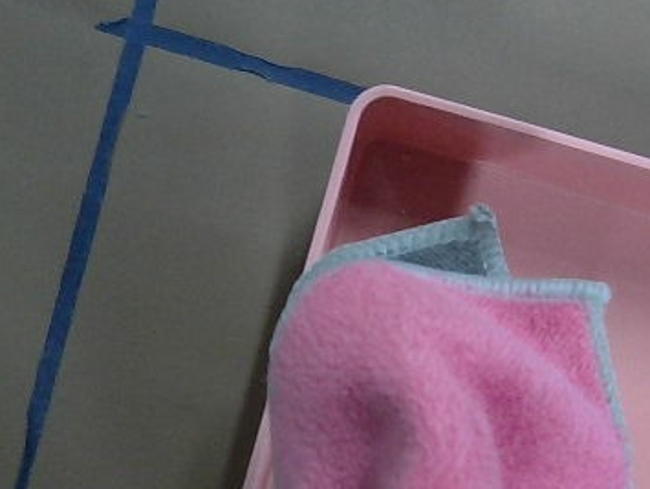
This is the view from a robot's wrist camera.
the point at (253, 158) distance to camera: 42 cm
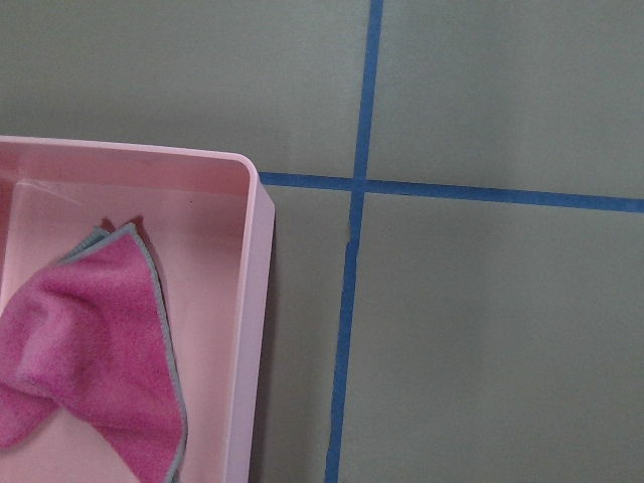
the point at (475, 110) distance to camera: 37 cm
